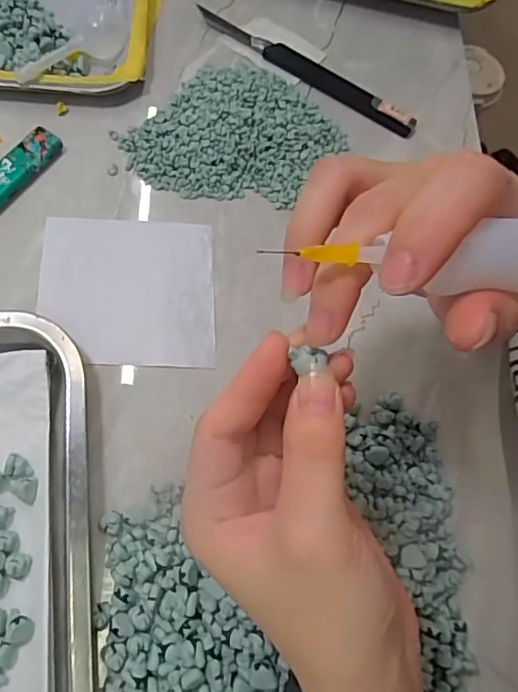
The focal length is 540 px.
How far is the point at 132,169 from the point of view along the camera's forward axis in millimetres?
353

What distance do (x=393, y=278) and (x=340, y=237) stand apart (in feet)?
0.084

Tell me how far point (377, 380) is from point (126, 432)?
0.152 m

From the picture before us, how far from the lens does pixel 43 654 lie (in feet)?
0.837

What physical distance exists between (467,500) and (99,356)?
0.735 feet

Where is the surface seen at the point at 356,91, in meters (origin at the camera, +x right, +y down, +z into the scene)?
(0.069, -0.191, 0.414)

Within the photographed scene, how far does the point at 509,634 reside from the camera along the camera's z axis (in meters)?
0.332

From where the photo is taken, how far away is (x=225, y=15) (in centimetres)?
41.4

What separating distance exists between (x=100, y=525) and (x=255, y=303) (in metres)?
0.159

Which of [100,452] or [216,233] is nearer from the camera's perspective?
[100,452]

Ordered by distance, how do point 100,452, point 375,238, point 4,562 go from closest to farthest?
point 375,238
point 4,562
point 100,452

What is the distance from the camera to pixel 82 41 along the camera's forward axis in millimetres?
354

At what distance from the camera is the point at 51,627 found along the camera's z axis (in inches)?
10.16

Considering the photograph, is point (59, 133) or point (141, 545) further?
point (59, 133)

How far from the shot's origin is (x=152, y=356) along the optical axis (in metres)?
0.319

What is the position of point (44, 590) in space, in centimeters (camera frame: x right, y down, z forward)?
(-10.9, 12.2, 26.3)

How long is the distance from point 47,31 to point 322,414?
35.6cm

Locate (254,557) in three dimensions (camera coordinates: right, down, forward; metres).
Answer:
(-0.004, 0.069, 0.185)

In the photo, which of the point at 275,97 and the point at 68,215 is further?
the point at 275,97

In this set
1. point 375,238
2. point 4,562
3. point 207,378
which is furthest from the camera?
point 207,378

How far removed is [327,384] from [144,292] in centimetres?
17.6

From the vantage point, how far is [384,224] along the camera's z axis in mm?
179

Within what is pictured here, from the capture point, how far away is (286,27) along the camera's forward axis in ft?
1.394
